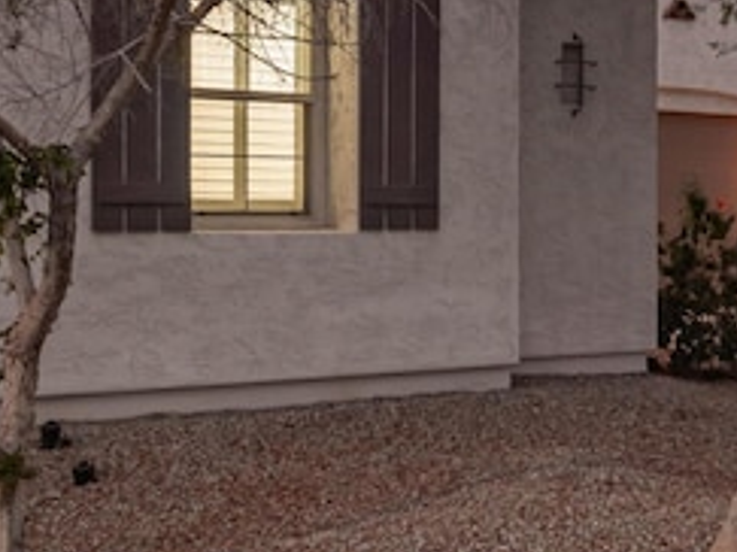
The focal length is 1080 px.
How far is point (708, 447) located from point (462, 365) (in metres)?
1.66

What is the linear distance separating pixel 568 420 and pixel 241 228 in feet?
8.08

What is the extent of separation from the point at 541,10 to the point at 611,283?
88.0 inches

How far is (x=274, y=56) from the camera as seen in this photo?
285 inches

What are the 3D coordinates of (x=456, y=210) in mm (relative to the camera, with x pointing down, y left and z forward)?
(-464, -598, 7549)

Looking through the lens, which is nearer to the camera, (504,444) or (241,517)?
(241,517)

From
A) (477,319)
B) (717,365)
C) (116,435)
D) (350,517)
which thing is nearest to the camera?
(350,517)

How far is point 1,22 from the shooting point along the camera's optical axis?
5075 millimetres

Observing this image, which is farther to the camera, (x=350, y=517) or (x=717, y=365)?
(x=717, y=365)

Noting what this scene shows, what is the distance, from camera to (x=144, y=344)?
6.61 metres

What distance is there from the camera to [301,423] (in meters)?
6.87

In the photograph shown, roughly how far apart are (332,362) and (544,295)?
211 centimetres

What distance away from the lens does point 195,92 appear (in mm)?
6926

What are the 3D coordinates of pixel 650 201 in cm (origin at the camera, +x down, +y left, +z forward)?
(-62, -226, 893)

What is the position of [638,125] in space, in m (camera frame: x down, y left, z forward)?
(-1.22, -2.15, 8.79)

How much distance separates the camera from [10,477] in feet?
12.7

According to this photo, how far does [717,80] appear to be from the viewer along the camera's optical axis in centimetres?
1401

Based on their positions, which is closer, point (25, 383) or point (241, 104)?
point (25, 383)

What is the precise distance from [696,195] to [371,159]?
327 centimetres

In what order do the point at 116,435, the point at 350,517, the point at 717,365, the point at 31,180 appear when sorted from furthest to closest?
1. the point at 717,365
2. the point at 116,435
3. the point at 350,517
4. the point at 31,180

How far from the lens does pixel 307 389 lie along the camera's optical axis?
7283 millimetres

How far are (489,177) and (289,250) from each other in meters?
1.60

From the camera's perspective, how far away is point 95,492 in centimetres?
550
